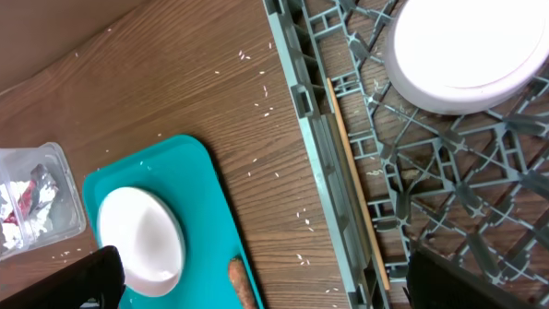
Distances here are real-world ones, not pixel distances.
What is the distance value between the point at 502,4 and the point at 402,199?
0.181m

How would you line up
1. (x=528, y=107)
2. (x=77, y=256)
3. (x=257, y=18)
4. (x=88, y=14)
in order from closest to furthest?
(x=528, y=107) < (x=257, y=18) < (x=88, y=14) < (x=77, y=256)

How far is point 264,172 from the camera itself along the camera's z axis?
397 millimetres

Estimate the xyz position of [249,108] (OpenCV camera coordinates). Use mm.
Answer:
(-33, -61, 393)

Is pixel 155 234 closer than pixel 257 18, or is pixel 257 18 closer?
pixel 257 18

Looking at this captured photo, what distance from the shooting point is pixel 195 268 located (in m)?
0.465

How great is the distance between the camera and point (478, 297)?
0.066m

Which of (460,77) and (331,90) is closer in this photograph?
(460,77)

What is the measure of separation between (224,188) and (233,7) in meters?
0.243

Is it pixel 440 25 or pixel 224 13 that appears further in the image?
pixel 224 13

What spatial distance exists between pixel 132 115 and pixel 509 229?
0.515m

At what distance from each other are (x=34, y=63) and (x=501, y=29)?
0.688 meters

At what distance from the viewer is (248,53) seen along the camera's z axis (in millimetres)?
383

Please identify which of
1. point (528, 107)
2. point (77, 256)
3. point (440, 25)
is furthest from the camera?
point (77, 256)

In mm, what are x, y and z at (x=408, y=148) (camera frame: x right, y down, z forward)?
(140, -6, 318)

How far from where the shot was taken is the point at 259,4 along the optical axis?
1.206 feet

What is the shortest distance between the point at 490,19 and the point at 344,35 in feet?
0.485

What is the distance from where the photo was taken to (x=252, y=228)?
1.364ft

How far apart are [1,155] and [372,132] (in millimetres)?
587

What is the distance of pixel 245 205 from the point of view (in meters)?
0.415

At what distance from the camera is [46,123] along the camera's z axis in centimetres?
57.9

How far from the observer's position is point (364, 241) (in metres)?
0.316

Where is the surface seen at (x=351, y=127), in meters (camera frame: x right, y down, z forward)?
(0.086, -0.030, 0.340)
